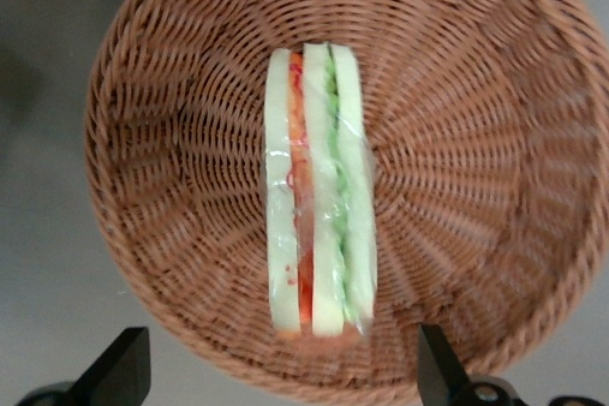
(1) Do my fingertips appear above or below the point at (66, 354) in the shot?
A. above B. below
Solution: A
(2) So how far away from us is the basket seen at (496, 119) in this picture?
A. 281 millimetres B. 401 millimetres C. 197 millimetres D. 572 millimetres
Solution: A
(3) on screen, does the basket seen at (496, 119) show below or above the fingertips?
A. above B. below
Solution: A
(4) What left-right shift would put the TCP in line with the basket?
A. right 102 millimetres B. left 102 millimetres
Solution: A
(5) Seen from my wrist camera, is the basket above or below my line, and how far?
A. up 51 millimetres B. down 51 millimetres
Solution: A
